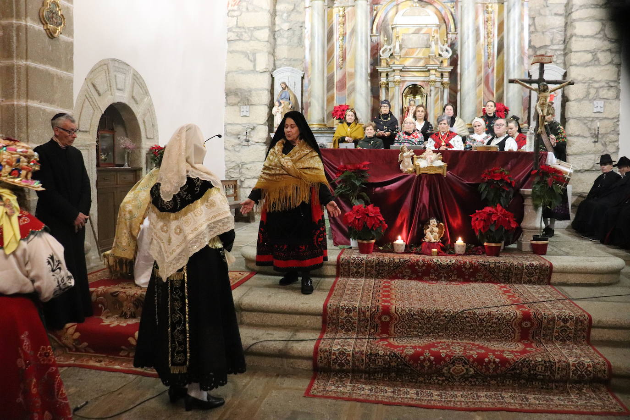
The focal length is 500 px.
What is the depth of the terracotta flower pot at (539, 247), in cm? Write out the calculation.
Opposite edges: (530, 244), (548, 244)
Real span ≈ 17.8 cm
Apparent span = 548 - 530 = 18 px
Distance from the camera = focal length * real span / apparent span = 500 * 17.8 / 18 = 494.4 cm
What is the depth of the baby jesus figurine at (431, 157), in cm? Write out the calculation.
Opposite edges: (415, 163), (442, 161)
Real span ≈ 28.3 cm
Apparent span = sqrt((442 - 415)^2 + (163 - 161)^2) = 27 px
Distance from the camera = focal length * real span / apparent span = 500 * 28.3 / 27 = 524.1 cm
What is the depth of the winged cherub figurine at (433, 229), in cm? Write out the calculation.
Opposite edges: (432, 218), (432, 242)
Real span ≈ 24.6 cm
Apparent span = 242 - 218 = 24 px
Distance from the camera = focal length * real span / apparent span = 500 * 24.6 / 24 = 512.5 cm
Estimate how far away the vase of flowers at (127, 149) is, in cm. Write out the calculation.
Opposite edges: (123, 136), (129, 167)
Real span ≈ 39.1 cm
Apparent span = sqrt((129 - 123)^2 + (167 - 136)^2) = 32 px
Distance from the camera = focal length * real span / apparent span = 500 * 39.1 / 32 = 610.9 cm
